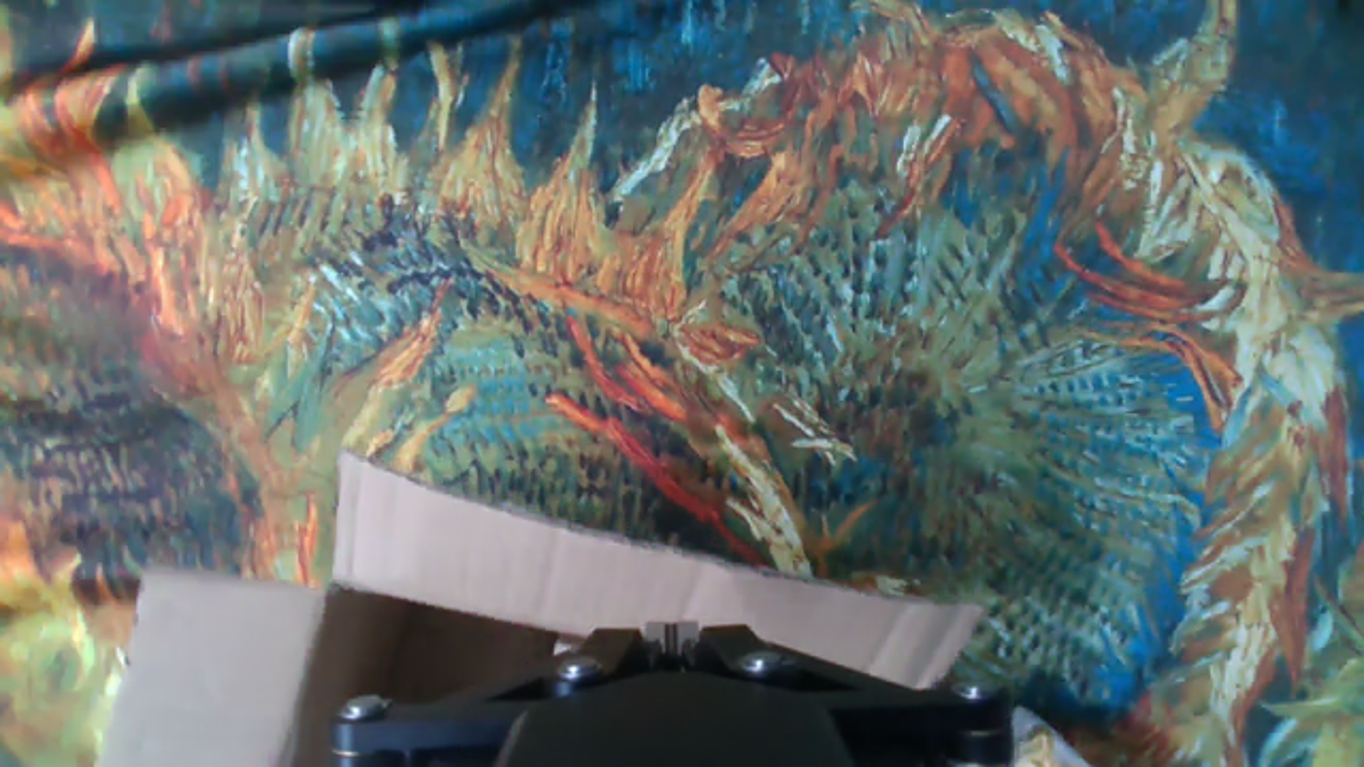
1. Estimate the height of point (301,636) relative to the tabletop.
0.14 m.
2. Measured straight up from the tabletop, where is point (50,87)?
0.02 m.
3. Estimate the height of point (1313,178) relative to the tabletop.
0.00 m.
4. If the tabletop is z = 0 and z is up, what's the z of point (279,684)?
0.14 m.
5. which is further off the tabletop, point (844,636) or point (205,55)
Point (844,636).
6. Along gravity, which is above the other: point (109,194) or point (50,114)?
Point (50,114).
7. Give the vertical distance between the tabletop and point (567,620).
0.15 m.
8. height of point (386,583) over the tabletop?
0.15 m.
